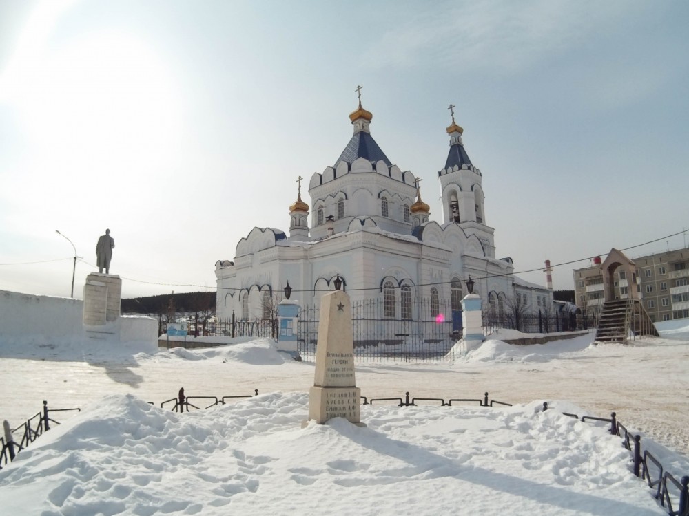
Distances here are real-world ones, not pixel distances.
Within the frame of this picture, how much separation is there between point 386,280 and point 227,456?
17.9 meters

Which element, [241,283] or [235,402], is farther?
[241,283]

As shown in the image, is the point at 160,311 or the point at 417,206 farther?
the point at 160,311

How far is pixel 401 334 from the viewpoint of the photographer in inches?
839

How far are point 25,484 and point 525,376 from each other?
10.6m

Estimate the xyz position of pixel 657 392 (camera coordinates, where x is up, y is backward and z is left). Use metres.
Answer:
(-2.45, -8.20, -5.69)

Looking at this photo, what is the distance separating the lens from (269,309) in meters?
24.0

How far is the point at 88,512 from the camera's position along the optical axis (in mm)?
2762

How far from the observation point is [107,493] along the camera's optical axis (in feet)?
9.77

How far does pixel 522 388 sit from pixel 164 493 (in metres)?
7.63

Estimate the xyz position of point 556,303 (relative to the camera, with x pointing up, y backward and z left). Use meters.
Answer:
(-4.36, -43.53, -20.45)

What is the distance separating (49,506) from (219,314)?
27.1m

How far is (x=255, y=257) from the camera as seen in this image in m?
26.2

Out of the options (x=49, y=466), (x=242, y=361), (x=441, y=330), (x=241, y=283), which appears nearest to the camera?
(x=49, y=466)

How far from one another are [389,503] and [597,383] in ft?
26.7

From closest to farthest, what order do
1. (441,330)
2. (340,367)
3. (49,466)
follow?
1. (49,466)
2. (340,367)
3. (441,330)

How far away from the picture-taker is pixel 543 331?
23.3 m

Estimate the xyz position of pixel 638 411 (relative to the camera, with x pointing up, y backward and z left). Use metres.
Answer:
(-2.17, -6.37, -4.15)

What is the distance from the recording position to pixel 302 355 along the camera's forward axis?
1862 cm

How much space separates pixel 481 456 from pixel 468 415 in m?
1.52

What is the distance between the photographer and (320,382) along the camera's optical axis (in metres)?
5.46

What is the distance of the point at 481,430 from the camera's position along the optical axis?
202 inches

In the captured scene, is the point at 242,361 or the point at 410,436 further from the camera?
the point at 242,361
